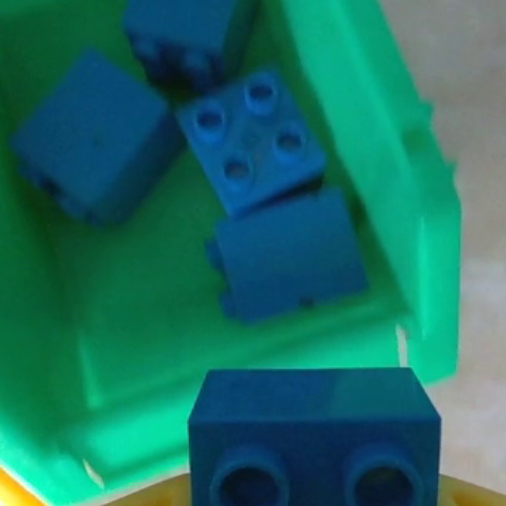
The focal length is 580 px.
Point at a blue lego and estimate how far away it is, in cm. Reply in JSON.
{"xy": [316, 462], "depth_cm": 7.4}
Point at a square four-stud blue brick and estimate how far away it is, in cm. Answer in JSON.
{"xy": [257, 149], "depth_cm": 16.2}
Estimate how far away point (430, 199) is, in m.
0.122
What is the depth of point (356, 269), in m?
0.165
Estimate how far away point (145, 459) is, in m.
0.157
